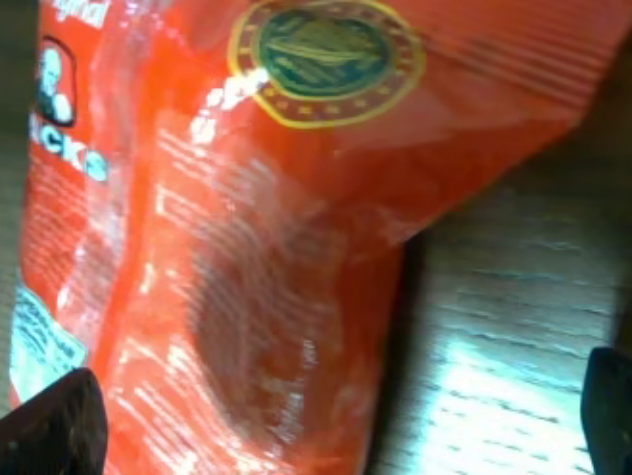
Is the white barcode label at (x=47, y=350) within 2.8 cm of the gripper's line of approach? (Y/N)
N
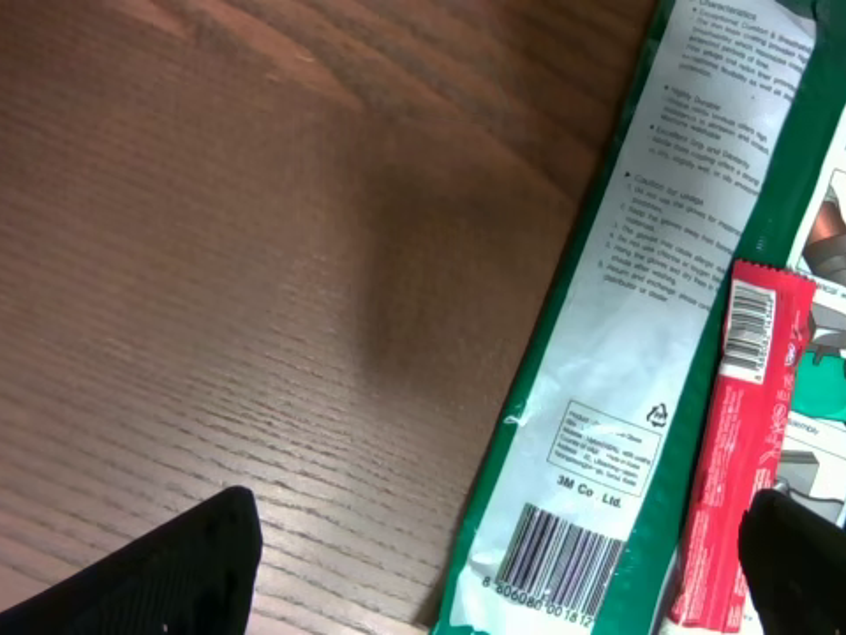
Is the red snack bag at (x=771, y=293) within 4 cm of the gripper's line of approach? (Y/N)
N
